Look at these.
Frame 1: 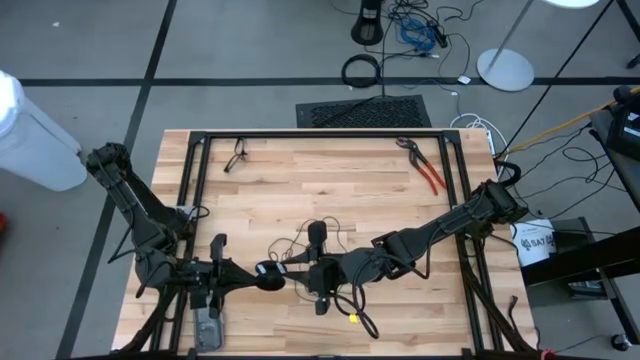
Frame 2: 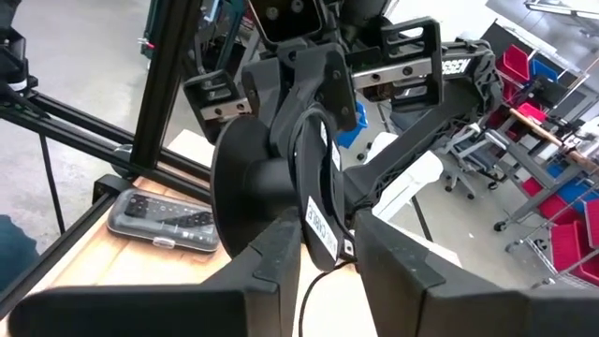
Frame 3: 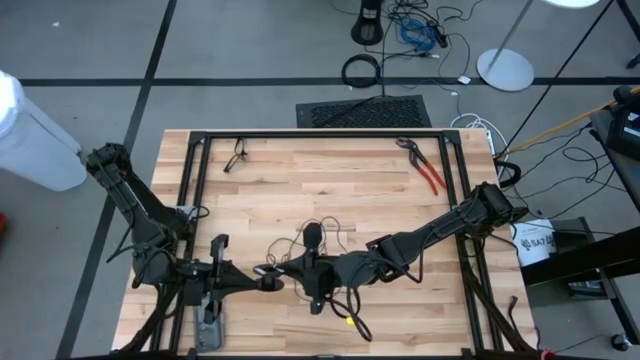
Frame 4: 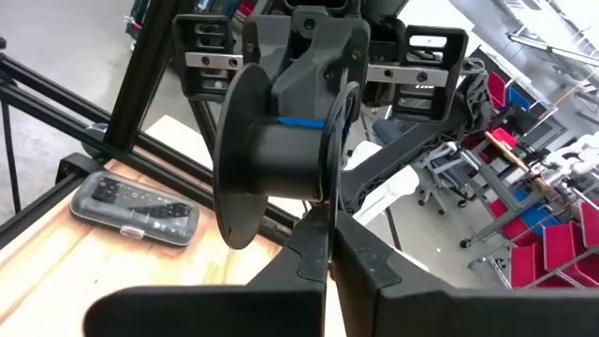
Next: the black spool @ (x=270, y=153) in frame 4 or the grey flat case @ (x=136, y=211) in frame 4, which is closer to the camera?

the black spool

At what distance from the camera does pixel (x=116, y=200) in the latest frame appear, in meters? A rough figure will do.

0.4 m

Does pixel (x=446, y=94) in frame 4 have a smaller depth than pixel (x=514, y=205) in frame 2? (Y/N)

Y

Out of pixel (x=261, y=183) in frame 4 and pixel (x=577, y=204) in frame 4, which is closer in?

pixel (x=261, y=183) in frame 4

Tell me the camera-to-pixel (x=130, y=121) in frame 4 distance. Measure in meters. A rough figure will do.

0.4 m

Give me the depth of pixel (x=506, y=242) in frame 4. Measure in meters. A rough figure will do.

2.9 m

